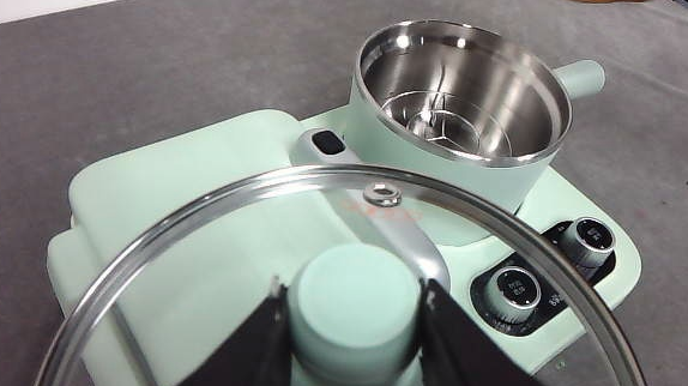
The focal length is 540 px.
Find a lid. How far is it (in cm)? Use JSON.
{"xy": [291, 307], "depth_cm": 10.8}
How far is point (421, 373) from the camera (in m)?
0.098
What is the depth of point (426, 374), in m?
0.095
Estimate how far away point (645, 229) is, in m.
0.519
